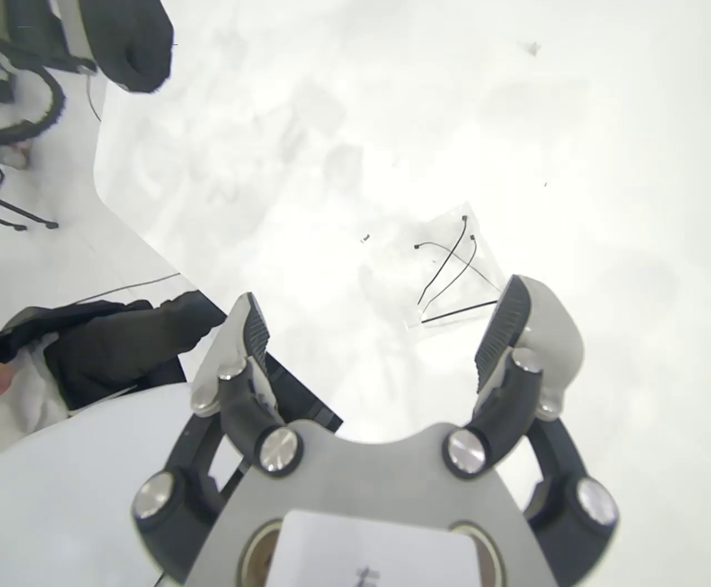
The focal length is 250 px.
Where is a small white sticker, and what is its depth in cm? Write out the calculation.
Position in the image: (370, 555)
Opposite edges: (275, 549), (476, 549)
Span in the image = 476 − 275 = 201 px
Physical span ≈ 3.6 cm
Distance from the camera = focal length × physical span ÷ span in the image = 250 × 3.6 ÷ 201 = 4.5 cm
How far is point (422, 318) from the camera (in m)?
0.258
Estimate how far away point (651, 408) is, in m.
0.203
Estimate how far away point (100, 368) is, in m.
0.626
